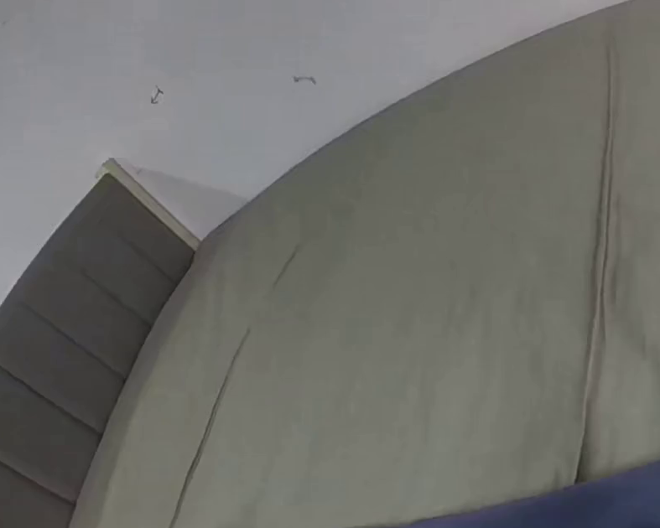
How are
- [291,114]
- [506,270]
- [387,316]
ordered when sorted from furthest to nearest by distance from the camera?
1. [291,114]
2. [387,316]
3. [506,270]

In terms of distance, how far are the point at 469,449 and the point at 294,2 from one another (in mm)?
1021

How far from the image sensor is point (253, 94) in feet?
3.80

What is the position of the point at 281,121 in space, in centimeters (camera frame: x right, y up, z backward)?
(-13.3, 35.7, -119.3)

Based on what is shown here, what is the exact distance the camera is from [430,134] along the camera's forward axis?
762 mm

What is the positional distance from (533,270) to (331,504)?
0.823 feet

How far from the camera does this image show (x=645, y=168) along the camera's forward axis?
1.207ft

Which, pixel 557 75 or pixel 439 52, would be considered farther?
pixel 439 52

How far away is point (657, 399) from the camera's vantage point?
216 mm

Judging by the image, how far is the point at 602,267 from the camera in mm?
316

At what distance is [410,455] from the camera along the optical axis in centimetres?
31.8

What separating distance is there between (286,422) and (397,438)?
15.4 centimetres

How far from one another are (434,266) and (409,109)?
591 mm

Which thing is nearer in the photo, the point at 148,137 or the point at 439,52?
the point at 439,52

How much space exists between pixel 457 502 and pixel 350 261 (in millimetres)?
378

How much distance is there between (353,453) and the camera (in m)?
0.36

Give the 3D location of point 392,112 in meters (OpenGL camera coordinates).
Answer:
(0.117, 0.331, -1.022)

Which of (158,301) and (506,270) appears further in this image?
(158,301)

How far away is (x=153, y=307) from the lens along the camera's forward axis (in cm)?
123.0

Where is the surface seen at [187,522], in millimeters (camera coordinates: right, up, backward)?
(-176, -270, -474)

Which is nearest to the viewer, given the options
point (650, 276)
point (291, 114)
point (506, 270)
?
point (650, 276)

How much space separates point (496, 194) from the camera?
49.2 cm

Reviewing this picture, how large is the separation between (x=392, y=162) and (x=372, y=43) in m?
0.41
